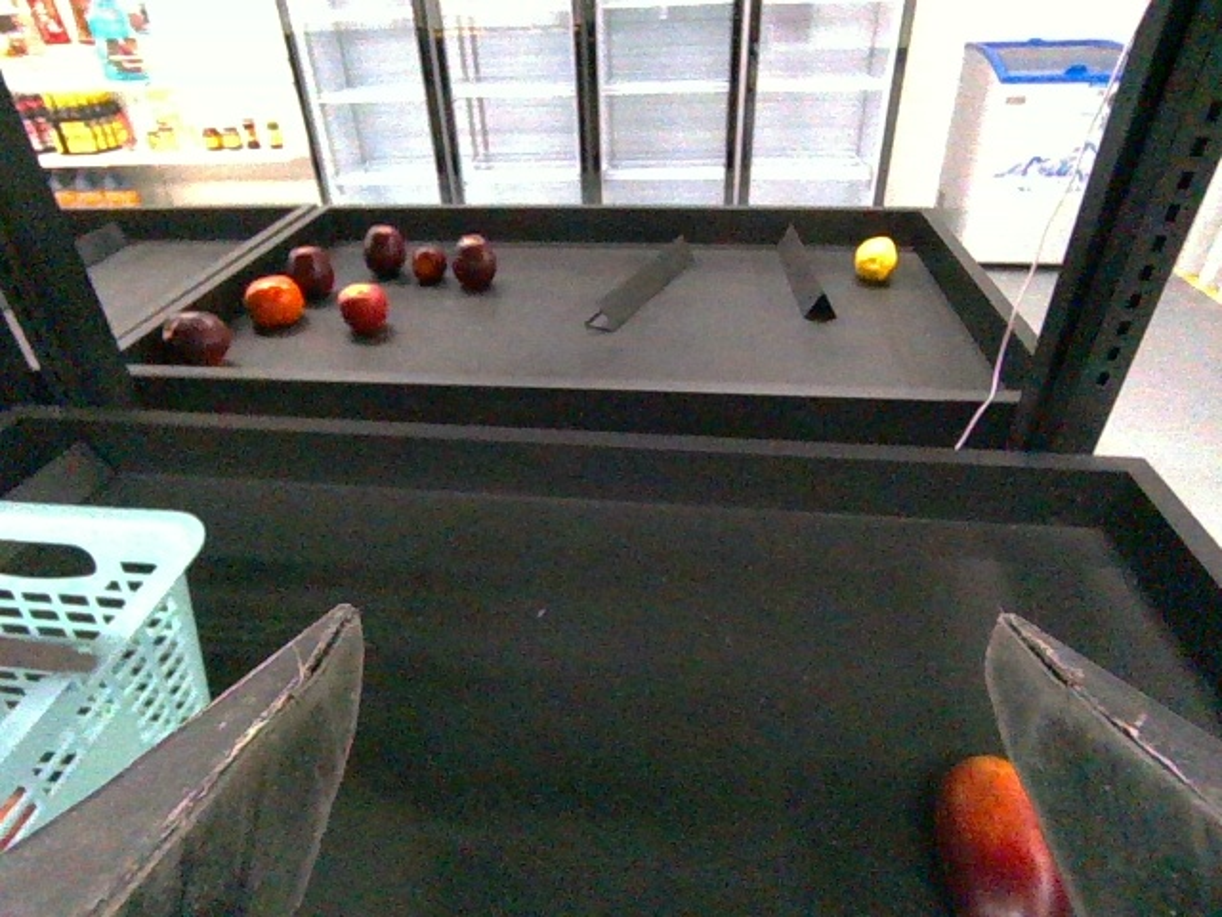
From the camera's view, does putting your hand on the left side of the yellow fruit located at (875, 258) and pushing move the yellow fruit located at (875, 258) toward the apple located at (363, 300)?
A. yes B. no
Answer: B
If only the right half of the picture were kept, would the apple be cropped out?
A. no B. yes
Answer: B
Was the camera aimed too far right to have the yellow fruit located at (875, 258) centred?
A. yes B. no
Answer: B
